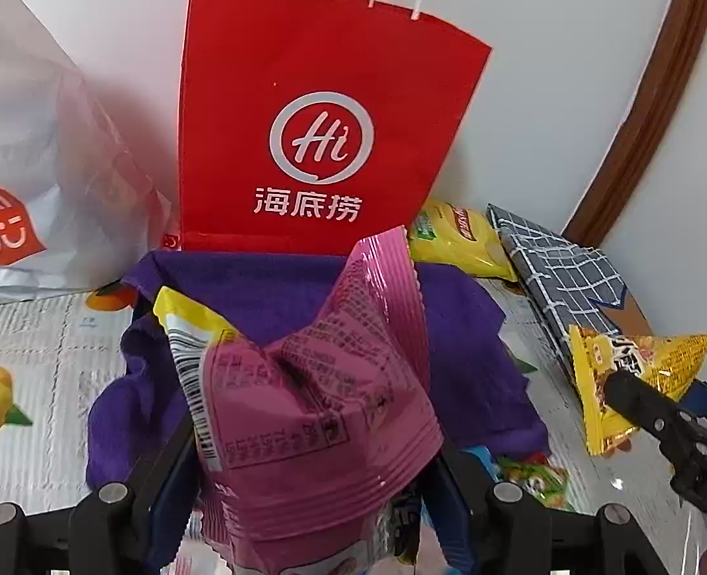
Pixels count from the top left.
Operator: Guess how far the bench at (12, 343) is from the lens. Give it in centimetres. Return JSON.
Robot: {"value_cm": 25.2}
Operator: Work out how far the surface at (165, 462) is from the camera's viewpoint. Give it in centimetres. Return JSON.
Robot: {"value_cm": 7.6}
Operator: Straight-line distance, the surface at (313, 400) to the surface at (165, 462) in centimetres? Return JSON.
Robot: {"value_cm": 3.8}
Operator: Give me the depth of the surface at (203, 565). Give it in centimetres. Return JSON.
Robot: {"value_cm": 19.9}
